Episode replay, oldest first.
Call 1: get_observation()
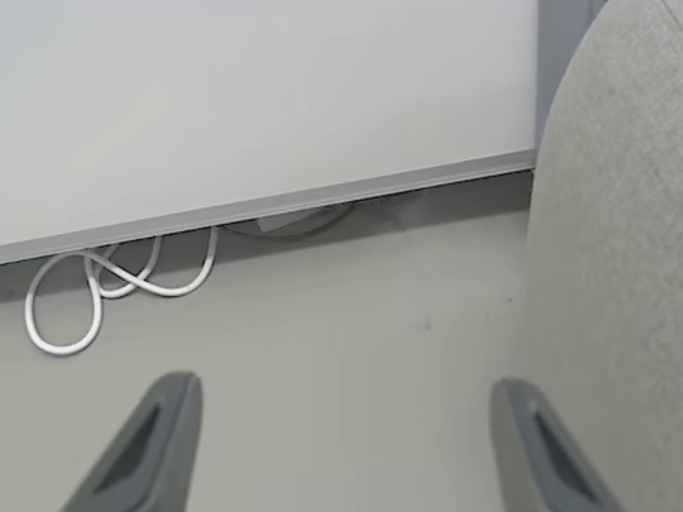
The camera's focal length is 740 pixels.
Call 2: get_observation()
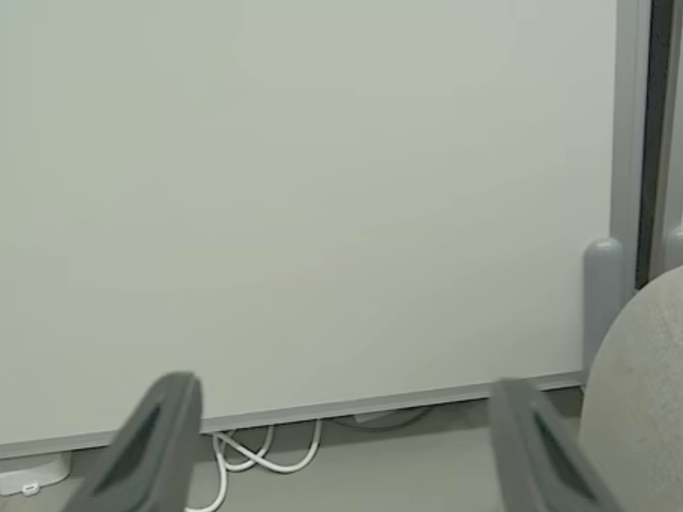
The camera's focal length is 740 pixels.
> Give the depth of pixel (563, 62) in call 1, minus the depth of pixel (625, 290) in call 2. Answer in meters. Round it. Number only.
-0.15
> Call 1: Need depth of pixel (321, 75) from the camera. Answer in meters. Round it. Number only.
0.63
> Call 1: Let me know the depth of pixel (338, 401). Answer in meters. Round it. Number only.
0.59
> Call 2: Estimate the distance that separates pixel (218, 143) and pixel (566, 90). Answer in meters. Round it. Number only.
0.33
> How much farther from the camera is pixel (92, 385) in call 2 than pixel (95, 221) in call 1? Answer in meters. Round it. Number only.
0.14
